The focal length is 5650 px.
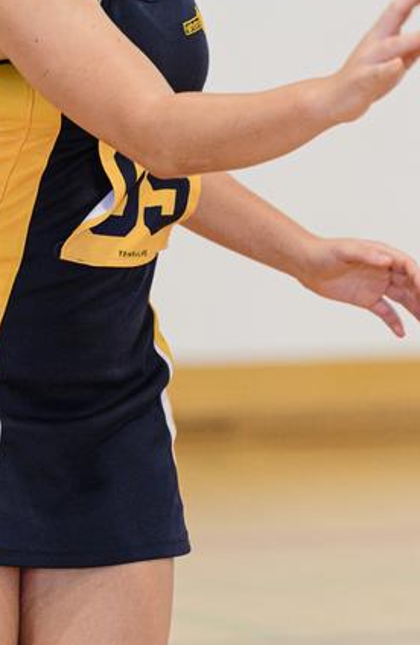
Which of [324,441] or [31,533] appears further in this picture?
[324,441]

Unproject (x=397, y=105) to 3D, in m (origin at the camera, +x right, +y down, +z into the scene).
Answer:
(0.59, -0.68, 17.70)

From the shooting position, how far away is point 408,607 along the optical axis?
12152 millimetres

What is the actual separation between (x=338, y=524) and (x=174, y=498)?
8.13m

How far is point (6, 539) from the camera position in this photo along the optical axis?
5941 mm

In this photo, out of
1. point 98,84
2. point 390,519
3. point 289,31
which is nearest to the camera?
point 98,84

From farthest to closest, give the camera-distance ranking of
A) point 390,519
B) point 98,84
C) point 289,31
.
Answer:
point 289,31, point 390,519, point 98,84

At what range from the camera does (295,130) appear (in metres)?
5.27

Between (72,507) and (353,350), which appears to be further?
(353,350)

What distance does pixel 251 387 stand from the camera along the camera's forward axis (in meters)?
17.2

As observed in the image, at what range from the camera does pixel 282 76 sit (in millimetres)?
17191

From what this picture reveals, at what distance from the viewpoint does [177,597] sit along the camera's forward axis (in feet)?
40.0

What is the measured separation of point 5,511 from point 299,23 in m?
11.3

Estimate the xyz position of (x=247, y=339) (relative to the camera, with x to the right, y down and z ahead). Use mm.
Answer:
(113, 53, 17182)

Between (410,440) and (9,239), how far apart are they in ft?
37.5

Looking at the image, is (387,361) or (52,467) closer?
(52,467)

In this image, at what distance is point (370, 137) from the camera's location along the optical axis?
17574 millimetres

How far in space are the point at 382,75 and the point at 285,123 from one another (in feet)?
0.73

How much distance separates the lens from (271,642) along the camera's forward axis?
37.1 feet

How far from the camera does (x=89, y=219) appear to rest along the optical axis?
598 cm

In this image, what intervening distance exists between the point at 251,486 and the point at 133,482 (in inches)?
367

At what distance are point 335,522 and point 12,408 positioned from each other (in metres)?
8.31

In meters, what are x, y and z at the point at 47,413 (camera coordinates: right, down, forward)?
(-0.17, 0.10, 6.07)
